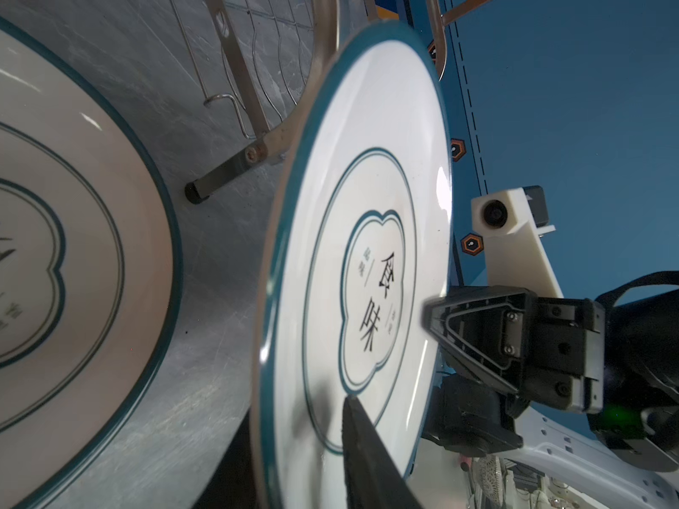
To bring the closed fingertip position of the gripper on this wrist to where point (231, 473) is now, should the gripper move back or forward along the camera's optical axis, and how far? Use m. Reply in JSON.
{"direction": "back", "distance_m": 0.033}

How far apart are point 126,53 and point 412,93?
194 mm

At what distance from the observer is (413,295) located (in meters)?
0.182

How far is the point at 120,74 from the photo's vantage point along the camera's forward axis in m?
0.171

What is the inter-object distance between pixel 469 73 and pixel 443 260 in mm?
574

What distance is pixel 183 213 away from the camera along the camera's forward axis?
0.652 feet

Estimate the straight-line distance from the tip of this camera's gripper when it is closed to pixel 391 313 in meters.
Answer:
0.073

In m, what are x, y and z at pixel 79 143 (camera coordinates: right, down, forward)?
(-0.127, -0.051, 0.124)

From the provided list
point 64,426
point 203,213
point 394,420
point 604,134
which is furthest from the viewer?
point 604,134

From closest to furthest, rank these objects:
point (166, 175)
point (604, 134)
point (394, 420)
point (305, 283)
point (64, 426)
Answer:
point (305, 283), point (64, 426), point (394, 420), point (166, 175), point (604, 134)

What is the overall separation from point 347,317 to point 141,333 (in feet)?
0.351

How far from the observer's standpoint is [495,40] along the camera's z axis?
0.585 meters

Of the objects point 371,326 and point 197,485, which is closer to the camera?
point 371,326

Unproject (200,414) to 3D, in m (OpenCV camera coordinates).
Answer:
(-0.098, 0.105, 0.191)

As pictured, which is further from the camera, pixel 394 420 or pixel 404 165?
pixel 394 420

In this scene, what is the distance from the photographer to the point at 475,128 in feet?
2.061

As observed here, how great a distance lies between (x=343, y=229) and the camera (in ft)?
0.319

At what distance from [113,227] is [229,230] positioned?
103 mm

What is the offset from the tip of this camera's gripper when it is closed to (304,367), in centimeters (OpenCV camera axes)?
(0.1, -2.1, -2.1)

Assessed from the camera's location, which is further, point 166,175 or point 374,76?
point 166,175

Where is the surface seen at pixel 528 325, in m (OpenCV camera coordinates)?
(0.128, 0.046, 0.213)

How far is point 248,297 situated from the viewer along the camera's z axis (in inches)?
9.54

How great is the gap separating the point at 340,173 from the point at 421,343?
0.145 m

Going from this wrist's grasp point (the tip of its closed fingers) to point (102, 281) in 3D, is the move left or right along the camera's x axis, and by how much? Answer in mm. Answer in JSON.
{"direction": "left", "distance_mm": 105}

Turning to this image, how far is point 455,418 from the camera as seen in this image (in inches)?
14.92

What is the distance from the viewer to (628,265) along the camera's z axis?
577 millimetres

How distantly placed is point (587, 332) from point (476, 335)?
0.061m
